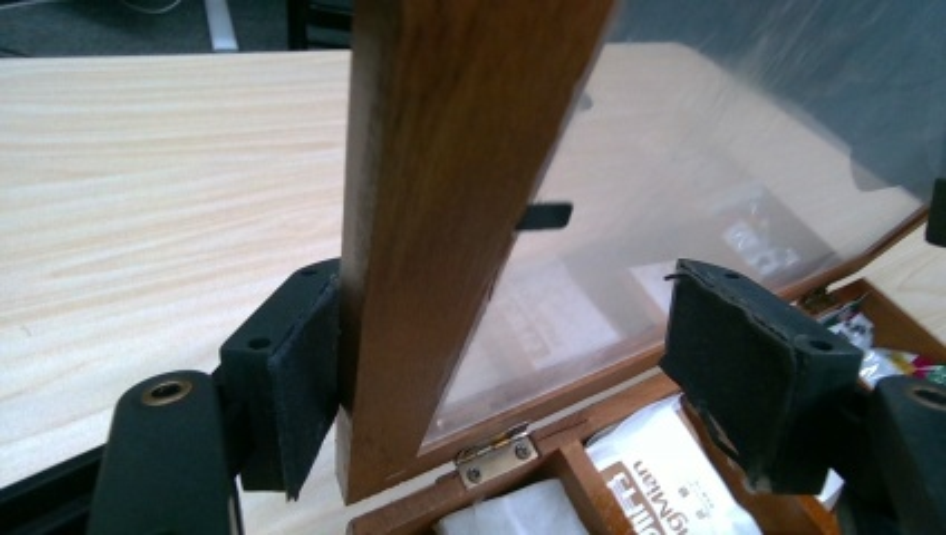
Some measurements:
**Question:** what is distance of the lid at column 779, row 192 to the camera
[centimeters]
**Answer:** From the lens, the lid at column 779, row 192 is about 10.2 cm away.

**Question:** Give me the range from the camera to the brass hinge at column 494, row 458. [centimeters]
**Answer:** Looking through the camera, the brass hinge at column 494, row 458 is about 13.7 cm away.

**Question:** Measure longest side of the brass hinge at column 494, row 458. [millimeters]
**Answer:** Judging from the image, the brass hinge at column 494, row 458 is about 23 mm long.

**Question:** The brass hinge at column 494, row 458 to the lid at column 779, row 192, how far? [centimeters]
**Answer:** The real-world distance between the brass hinge at column 494, row 458 and the lid at column 779, row 192 is approximately 9.8 cm.

